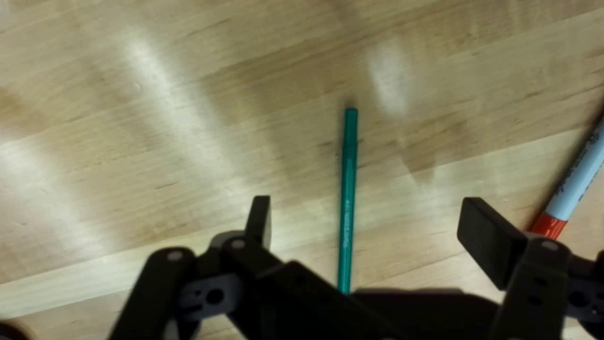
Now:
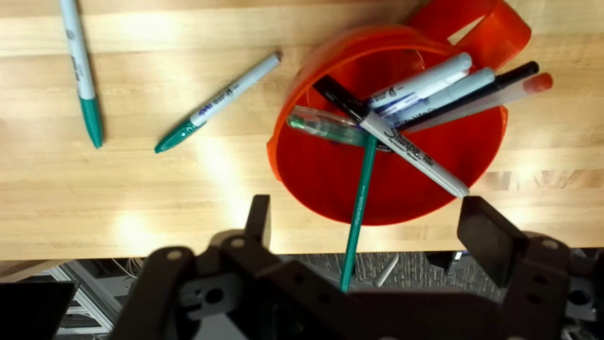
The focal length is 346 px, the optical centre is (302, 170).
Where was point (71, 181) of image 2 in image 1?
out of view
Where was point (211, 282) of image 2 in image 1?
on the gripper
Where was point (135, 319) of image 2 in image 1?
on the gripper
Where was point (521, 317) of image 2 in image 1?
on the gripper
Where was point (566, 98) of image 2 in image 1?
out of view
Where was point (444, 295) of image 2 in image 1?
on the gripper
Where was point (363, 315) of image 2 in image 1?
on the gripper
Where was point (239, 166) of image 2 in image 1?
out of view
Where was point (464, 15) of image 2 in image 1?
out of view
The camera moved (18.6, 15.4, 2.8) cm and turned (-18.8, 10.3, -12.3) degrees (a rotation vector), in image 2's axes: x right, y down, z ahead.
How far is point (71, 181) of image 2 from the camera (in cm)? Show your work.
Match in image 1: out of view, so can't triangulate
Estimated depth ~ 34.1 cm
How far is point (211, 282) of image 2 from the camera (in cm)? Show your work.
Match in image 1: it moves with the camera, so can't triangulate
Estimated depth ~ 10.9 cm
